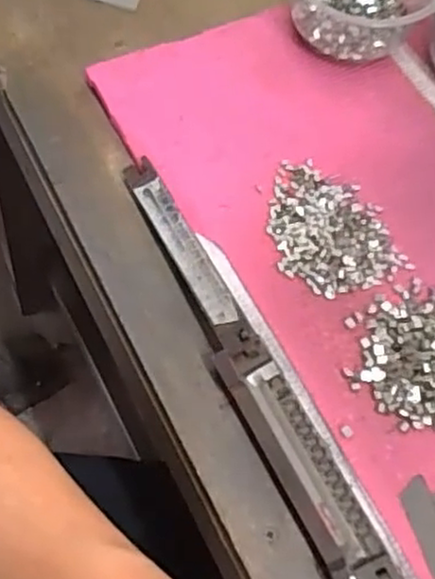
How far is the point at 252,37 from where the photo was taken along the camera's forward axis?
0.522 m

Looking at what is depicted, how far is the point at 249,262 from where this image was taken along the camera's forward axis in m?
0.452

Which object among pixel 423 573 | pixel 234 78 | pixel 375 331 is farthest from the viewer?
pixel 234 78

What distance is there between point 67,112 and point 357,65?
0.708 ft

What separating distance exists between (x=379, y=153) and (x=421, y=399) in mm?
174

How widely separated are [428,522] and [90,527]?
0.631 ft

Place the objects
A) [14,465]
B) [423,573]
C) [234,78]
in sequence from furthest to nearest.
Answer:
[234,78], [423,573], [14,465]

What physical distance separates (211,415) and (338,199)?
167mm

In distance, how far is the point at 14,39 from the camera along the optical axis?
49.7 centimetres

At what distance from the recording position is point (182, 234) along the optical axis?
439 millimetres

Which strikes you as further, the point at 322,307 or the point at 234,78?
the point at 234,78

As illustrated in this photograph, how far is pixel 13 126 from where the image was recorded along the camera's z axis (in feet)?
1.587

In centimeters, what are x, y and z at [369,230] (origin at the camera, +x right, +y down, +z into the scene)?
(9.8, -3.9, 46.9)

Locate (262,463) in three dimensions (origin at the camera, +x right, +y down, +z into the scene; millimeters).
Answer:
(24, 98, 410)

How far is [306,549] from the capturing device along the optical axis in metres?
0.399

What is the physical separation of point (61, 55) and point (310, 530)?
1.179 ft

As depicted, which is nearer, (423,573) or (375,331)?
(423,573)

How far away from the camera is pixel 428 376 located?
42.7cm

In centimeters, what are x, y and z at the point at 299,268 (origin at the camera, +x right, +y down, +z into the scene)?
(5.1, -1.4, 45.1)

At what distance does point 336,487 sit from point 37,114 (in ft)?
1.012

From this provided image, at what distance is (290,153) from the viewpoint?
1.585ft

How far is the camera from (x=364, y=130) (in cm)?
50.3
